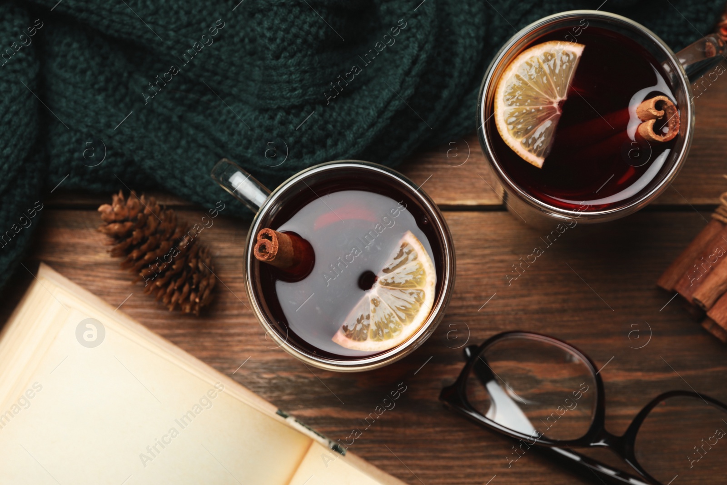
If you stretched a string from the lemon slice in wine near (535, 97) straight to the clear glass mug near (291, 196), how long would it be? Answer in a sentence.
I'd say 0.104 m.

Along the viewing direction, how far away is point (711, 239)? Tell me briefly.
Maybe 0.298 m.

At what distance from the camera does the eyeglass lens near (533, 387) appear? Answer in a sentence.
I'd say 0.311 m.

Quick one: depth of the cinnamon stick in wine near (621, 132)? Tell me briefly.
Looks like 0.275 m.

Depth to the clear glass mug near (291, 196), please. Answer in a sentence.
I'd estimate 0.280 m.

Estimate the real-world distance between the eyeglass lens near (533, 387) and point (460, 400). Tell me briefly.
Close to 0.035 m.

